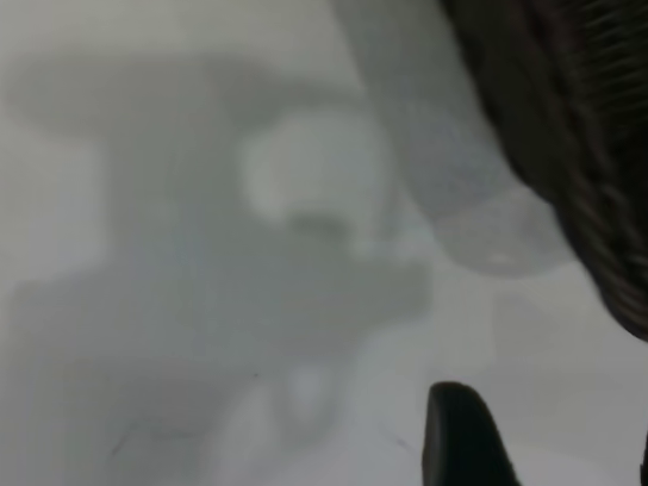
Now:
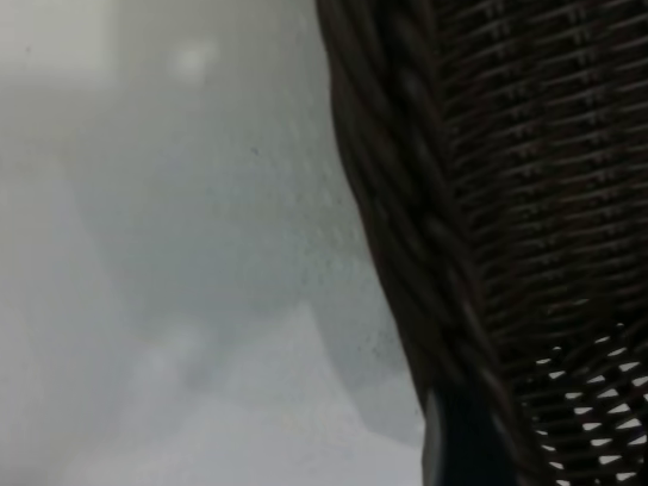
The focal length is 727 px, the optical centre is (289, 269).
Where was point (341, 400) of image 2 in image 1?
[428, 243]
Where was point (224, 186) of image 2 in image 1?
[315, 54]
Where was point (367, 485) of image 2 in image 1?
[459, 324]
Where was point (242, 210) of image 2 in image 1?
[331, 73]
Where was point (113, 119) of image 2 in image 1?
[227, 3]
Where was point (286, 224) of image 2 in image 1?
[367, 84]
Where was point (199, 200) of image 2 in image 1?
[297, 67]
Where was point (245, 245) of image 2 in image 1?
[336, 104]
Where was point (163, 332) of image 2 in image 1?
[275, 185]
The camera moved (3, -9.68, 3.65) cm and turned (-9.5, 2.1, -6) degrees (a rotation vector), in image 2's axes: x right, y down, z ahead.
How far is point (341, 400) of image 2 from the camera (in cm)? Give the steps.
In image 1: (428, 243)
Lens distortion: small
Corrected for the turn = (428, 243) rotated by (9.5, -2.1, 6) degrees = (411, 135)
Disparity in y = 135 − 400 = -265 px
Pixels from centre = 135 − 269 = -134 px
Depth = (focal length × move down − pixels from centre × move ahead) / disparity = (727 × (-9.68) − (-134) × 3.65) / (-265) = (-7037.36 − (-489.1)) / (-265) = -6548.26 / (-265) = 24.7 cm
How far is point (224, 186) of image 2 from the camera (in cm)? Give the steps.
In image 1: (315, 54)
Lens distortion: small
Corrected for the turn = (315, 54) rotated by (9.5, -2.1, 6) degrees = (320, -82)
Disparity in y = -82 − 186 = -268 px
Pixels from centre = -82 − 269 = -351 px
Depth = (focal length × move down − pixels from centre × move ahead) / disparity = (727 × (-9.68) − (-351) × 3.65) / (-268) = (-7037.36 − (-1281.15)) / (-268) = -5756.21 / (-268) = 21.5 cm
